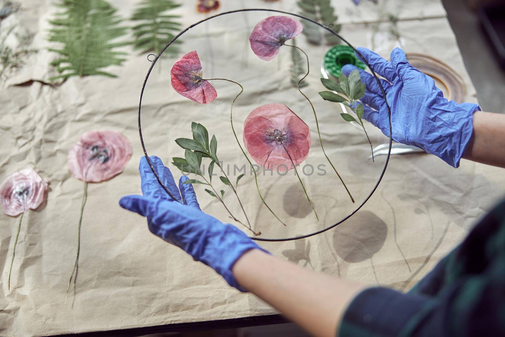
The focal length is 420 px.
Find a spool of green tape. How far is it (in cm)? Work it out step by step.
Pixel: (340, 59)
Opposite edges: (323, 62), (356, 57)
Apparent span = √((356 − 323)² + (62 − 57)²) = 33 px
Physical span ≈ 4.9 cm
Depth = focal length × physical span / apparent span = 420 × 4.9 / 33 = 62.4 cm
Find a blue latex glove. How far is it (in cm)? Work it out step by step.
Pixel: (187, 221)
Opposite edges: (138, 170), (244, 290)
Apparent span = √((244 − 138)² + (290 − 170)²) = 160 px
Physical span ≈ 16.8 cm
Depth = focal length × physical span / apparent span = 420 × 16.8 / 160 = 44.1 cm
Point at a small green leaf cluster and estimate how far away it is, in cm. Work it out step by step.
Pixel: (348, 97)
Opposite edges: (338, 78), (372, 159)
Apparent span = √((372 − 338)² + (159 − 78)²) = 88 px
Physical span ≈ 11.1 cm
Depth = focal length × physical span / apparent span = 420 × 11.1 / 88 = 53.0 cm
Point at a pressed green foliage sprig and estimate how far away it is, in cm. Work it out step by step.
Pixel: (195, 164)
Opposite edges: (187, 138), (257, 235)
Apparent span = √((257 − 187)² + (235 − 138)²) = 120 px
Physical span ≈ 14.6 cm
Depth = focal length × physical span / apparent span = 420 × 14.6 / 120 = 51.1 cm
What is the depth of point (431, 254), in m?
0.553
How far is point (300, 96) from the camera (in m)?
0.611
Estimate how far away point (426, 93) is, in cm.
52.3
